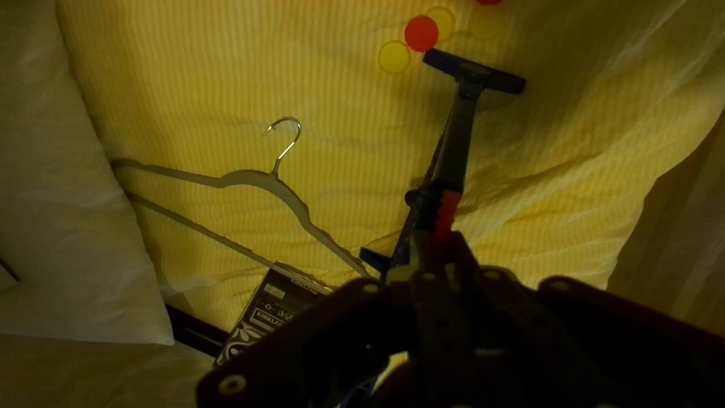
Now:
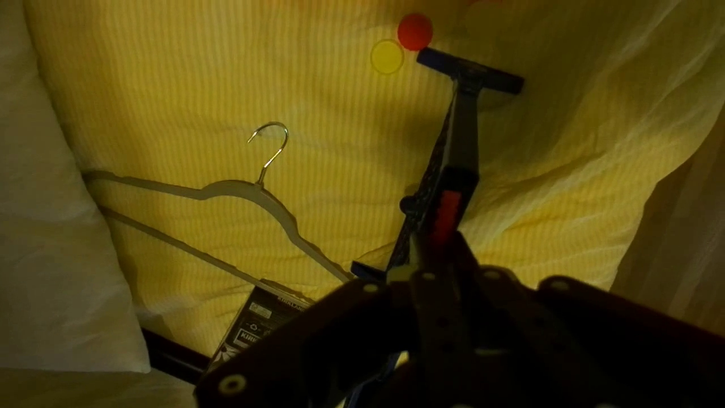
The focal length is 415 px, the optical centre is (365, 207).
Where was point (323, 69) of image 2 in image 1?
[333, 68]
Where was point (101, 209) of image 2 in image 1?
[127, 194]
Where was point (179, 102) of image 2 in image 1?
[199, 97]
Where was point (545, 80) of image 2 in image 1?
[545, 81]
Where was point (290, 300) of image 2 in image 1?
[302, 282]
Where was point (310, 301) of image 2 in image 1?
[321, 284]
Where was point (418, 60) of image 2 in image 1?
[424, 60]
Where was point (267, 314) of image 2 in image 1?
[281, 294]
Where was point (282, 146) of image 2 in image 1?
[295, 139]
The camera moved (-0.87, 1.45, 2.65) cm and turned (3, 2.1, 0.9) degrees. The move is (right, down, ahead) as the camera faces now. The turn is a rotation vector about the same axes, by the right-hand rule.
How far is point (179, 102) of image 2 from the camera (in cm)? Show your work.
Match in image 1: (199, 97)
Lens distortion: small
With the camera's turn undone = (199, 97) rotated by (-3, -2.1, -0.9) degrees = (182, 121)
Parallax in y = 121 - 102 = 19 px
Pixels from centre = 121 - 207 = -86 px
Depth = (focal length * move down - pixels from centre * move ahead) / parallax = (415 * 1.45 - (-86) * 2.65) / 19 = (601.75 - (-227.9)) / 19 = 829.65 / 19 = 43.7 cm
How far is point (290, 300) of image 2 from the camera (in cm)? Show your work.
Match in image 1: (302, 282)
Lens distortion: small
With the camera's turn undone = (302, 282) rotated by (-3, -2.1, -0.9) degrees = (287, 306)
Parallax in y = 306 - 300 = 6 px, too small to triangulate
Depth by eye: about 54.1 cm
